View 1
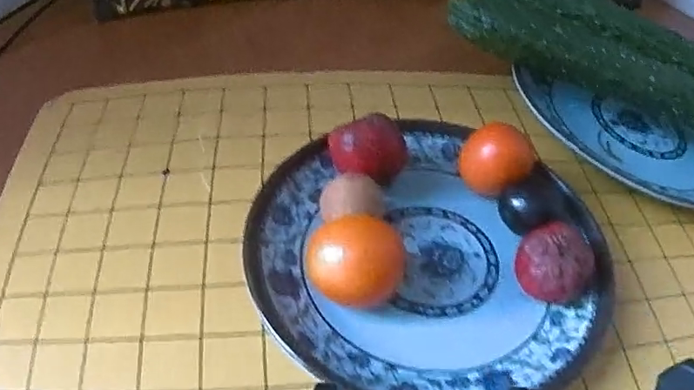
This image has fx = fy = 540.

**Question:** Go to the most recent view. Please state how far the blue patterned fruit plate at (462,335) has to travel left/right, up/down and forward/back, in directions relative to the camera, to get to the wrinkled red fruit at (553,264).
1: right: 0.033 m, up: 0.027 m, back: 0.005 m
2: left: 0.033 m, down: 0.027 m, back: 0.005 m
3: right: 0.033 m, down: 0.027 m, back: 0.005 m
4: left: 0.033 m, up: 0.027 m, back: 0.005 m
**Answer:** 1

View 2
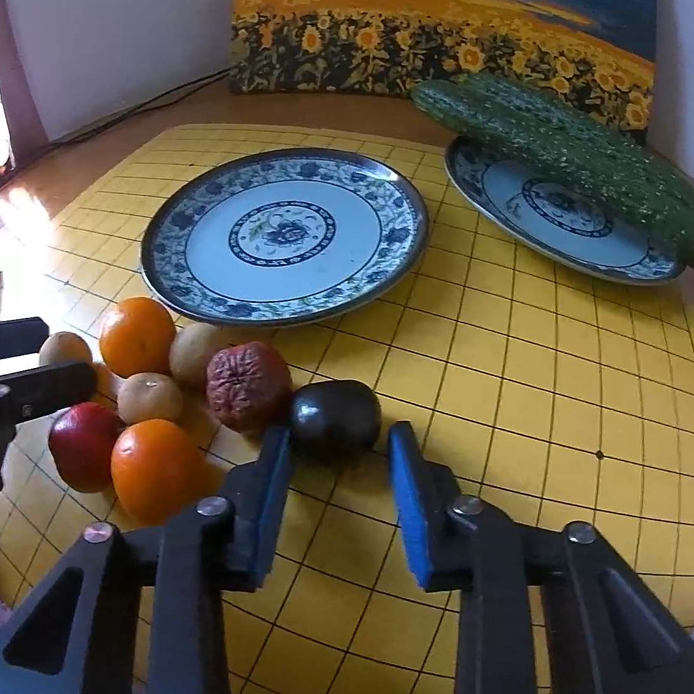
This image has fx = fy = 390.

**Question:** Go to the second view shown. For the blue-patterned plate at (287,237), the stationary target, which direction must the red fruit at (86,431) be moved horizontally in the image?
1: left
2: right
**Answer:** 2

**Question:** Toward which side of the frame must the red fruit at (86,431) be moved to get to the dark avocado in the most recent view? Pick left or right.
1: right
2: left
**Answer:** 1

